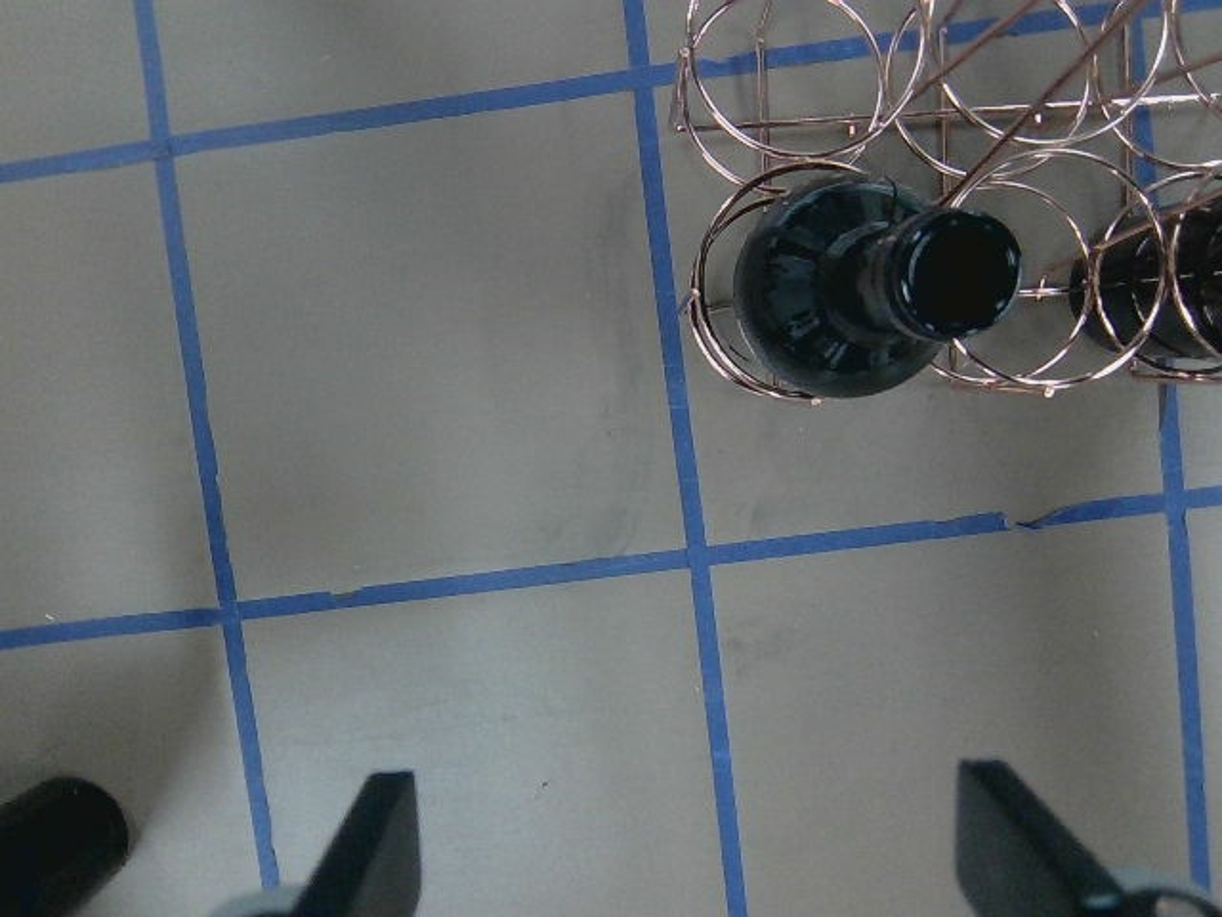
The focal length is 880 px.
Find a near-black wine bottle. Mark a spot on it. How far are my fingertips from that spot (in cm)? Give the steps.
Where the fingertips would meet: pixel (682, 784), depth ≈ 16.0 cm
Near-black wine bottle: pixel (860, 277), depth ≈ 21.8 cm
Ahead = object depth − fingertip depth = 21.8 − 16.0 = 5.8 cm
Right of the fingertips ≈ 4.8 cm
Down from the fingertips ≈ -10.3 cm
Total distance = √(ahead² + right² + down²) = √(5.8² + 4.8² + (-10.3)²) = 12.8 cm
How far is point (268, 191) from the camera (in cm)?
44.2
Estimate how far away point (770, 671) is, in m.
0.450
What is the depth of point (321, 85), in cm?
43.6
